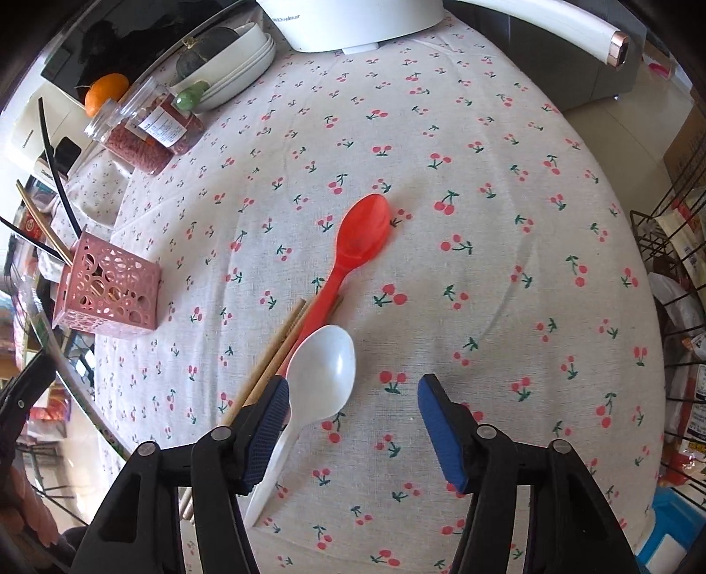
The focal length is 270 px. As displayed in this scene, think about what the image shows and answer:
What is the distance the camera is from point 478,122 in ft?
0.487

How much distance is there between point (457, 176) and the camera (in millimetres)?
146

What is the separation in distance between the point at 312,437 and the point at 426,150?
0.635 feet

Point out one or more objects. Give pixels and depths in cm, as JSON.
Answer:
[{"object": "white spoon", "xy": [322, 375], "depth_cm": 13.2}, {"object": "red spoon", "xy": [358, 237], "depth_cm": 15.0}]

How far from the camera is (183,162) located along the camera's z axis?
0.252 metres

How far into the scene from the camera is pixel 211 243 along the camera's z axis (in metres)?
0.200

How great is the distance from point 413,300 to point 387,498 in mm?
108

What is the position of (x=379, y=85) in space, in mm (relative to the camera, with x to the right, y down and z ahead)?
(22, -205, 184)

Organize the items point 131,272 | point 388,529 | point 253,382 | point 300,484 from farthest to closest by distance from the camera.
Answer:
point 131,272, point 253,382, point 300,484, point 388,529

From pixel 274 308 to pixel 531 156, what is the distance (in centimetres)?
19.9

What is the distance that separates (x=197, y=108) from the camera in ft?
0.771

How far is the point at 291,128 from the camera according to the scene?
0.661 feet

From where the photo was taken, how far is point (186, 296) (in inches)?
7.75

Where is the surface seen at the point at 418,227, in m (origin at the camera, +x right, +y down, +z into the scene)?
(0.036, -0.047, 0.147)

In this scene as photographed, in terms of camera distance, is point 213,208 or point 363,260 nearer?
point 363,260

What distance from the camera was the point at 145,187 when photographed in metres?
0.279

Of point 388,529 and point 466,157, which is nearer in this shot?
point 388,529

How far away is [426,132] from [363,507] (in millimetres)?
243
